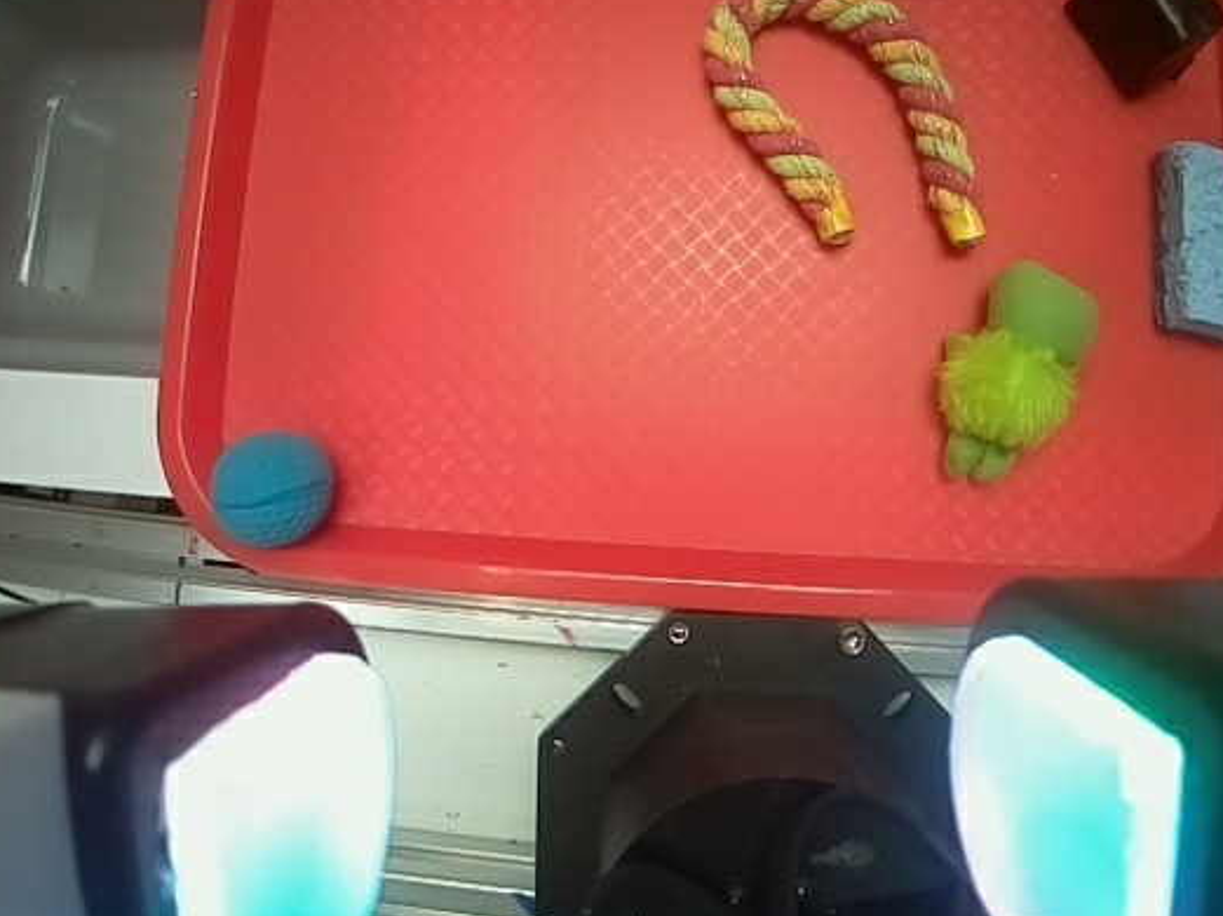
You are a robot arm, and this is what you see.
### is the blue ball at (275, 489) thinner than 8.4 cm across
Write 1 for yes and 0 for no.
1

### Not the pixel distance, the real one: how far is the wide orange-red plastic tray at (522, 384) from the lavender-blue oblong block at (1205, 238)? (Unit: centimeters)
25.1 cm

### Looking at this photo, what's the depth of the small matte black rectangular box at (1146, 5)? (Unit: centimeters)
25.4 cm

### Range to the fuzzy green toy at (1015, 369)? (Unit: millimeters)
251 mm

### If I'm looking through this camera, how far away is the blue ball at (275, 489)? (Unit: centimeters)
25.6 cm

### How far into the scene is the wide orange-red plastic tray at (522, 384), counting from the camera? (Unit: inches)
11.4 in

